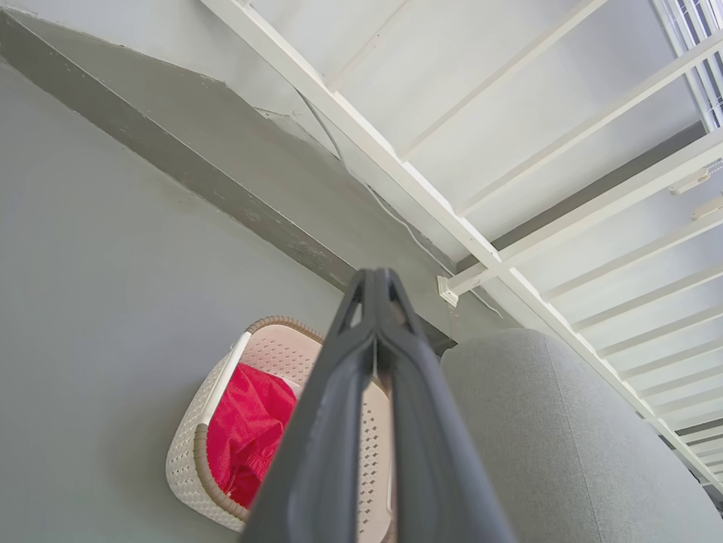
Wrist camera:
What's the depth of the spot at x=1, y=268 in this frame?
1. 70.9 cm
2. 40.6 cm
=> 2
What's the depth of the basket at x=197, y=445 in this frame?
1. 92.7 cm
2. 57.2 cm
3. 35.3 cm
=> 3
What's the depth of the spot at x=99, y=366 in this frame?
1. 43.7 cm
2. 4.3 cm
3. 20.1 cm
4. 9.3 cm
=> 1
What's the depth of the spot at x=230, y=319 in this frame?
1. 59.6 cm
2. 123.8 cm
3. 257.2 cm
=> 1
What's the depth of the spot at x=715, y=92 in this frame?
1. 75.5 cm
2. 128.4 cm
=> 1
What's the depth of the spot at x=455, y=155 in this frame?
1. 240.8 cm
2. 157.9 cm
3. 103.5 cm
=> 3
